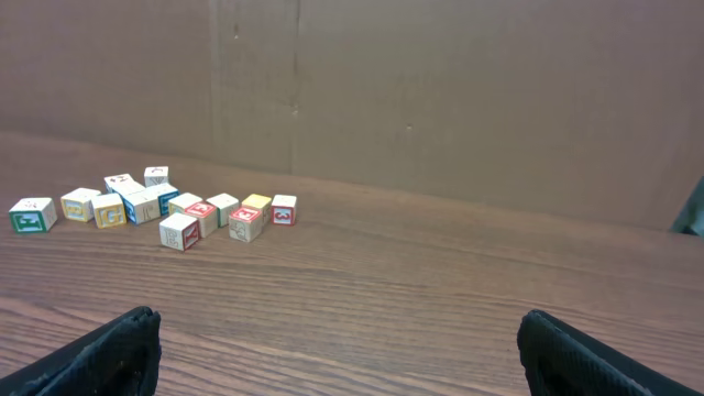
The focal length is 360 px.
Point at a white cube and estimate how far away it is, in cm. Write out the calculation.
Position in the image: (179, 234)
Edges: (179, 213), (179, 249)
Span in the image = 249 - 213 = 36 px
True span ≈ 4.1 cm
Distance = focal length * true span / span in the image = 360 * 4.1 / 36 = 41.0 cm
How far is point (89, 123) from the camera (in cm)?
67.1
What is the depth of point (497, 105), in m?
0.549
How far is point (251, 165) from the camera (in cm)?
65.2
